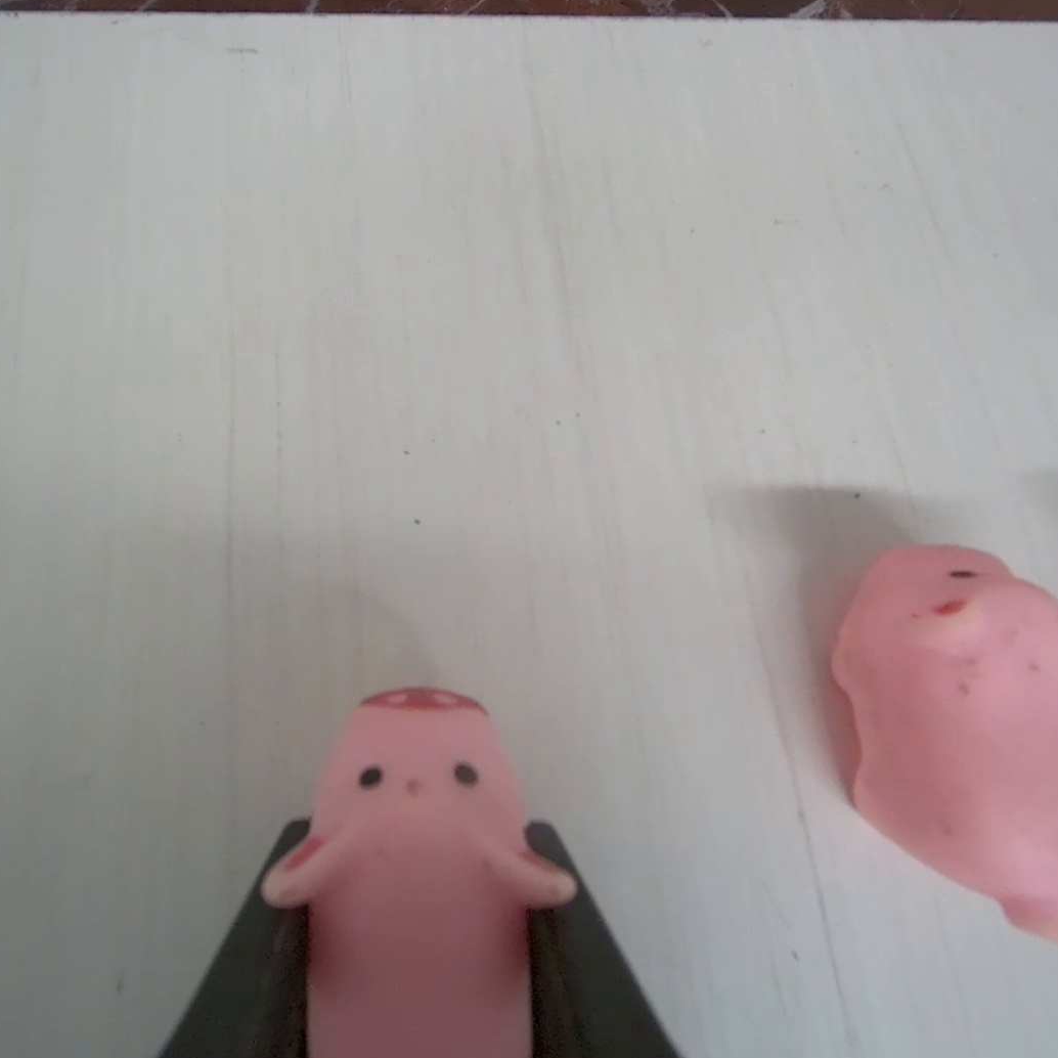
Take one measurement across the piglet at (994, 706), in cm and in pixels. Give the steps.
Actual size ≈ 3.9 cm
Edges: (922, 861), (1047, 594)
Apparent size = √((1047 - 922)² + (861 - 594)²) = 295 px
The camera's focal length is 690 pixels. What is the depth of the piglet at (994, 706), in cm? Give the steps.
Distance from the camera = focal length × actual size / apparent size = 690 × 3.9 / 295 = 9.1 cm
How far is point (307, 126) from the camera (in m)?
0.141
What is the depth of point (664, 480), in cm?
12.4
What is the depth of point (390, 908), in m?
0.075
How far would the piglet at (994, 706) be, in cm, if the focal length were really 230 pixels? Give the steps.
Distance from the camera = focal length × actual size / apparent size = 230 × 3.9 / 295 = 3.0 cm
